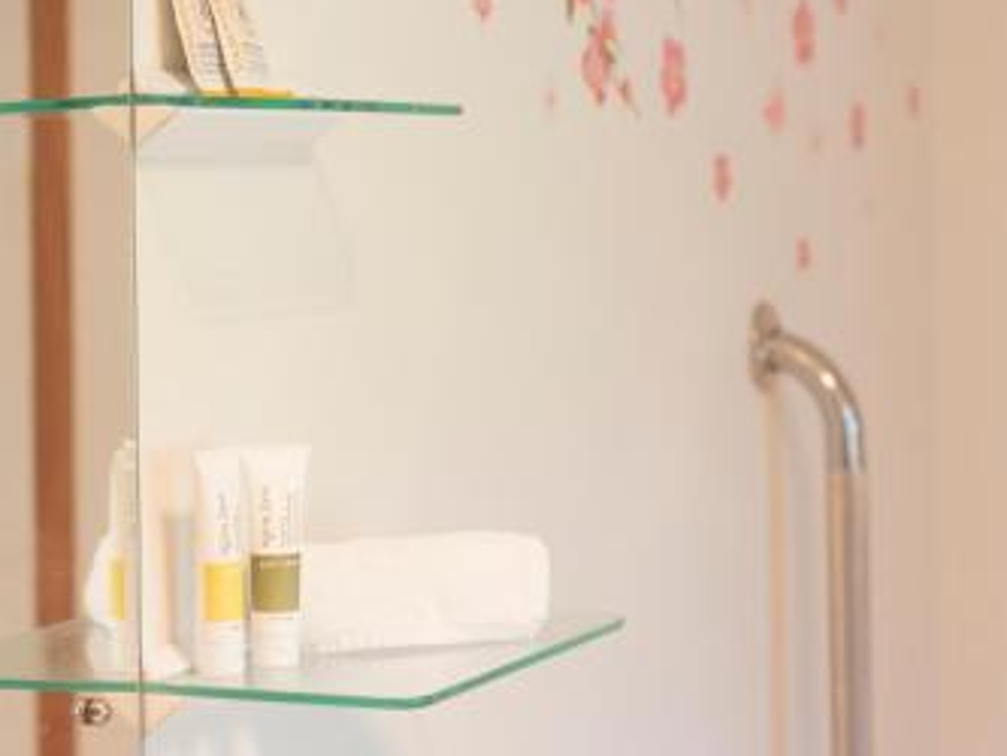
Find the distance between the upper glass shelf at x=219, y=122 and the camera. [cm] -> The upper glass shelf at x=219, y=122 sits about 175.6 cm away.
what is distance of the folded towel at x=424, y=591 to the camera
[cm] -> About 181.1 cm.
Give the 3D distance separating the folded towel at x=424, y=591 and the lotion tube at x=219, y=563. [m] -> My estimate is 0.146 m.
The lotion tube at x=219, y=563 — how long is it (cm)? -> That's around 11.5 cm.
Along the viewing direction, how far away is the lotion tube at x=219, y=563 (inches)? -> About 67.2 in.
